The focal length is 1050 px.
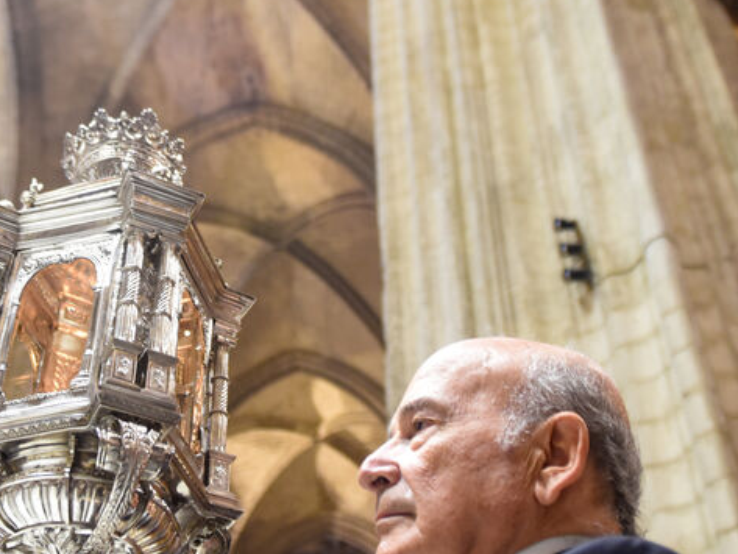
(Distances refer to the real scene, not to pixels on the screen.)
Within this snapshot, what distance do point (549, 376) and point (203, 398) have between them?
1.85 meters

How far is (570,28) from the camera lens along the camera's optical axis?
4.45 meters

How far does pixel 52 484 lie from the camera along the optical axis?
216 centimetres

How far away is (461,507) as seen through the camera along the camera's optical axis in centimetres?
116

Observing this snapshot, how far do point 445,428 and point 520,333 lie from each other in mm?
2563

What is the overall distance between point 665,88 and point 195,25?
391 inches

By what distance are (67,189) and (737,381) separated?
209 centimetres

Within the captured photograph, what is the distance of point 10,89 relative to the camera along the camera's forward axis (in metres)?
12.9

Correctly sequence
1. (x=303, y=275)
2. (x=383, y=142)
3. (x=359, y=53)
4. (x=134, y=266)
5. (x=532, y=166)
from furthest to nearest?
(x=303, y=275) → (x=359, y=53) → (x=383, y=142) → (x=532, y=166) → (x=134, y=266)

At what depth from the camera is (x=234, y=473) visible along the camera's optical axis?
1680 cm

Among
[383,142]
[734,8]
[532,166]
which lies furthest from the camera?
[734,8]

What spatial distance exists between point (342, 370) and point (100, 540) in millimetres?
14444

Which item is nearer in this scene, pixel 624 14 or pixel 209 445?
pixel 209 445

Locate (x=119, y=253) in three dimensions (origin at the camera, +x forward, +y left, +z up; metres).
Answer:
(2.75, 0.66, 0.06)

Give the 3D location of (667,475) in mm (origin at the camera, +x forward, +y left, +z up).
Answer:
(3130, -878, -587)

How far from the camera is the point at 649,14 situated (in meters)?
4.67

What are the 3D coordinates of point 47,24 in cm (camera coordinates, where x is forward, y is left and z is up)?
(1312, 402, 315)

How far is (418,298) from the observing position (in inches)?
173

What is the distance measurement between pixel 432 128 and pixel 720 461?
227 centimetres

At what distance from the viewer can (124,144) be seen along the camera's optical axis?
3.07 meters

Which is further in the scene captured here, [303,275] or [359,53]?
[303,275]

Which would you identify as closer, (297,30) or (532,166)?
(532,166)

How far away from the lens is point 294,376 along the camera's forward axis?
1695 centimetres
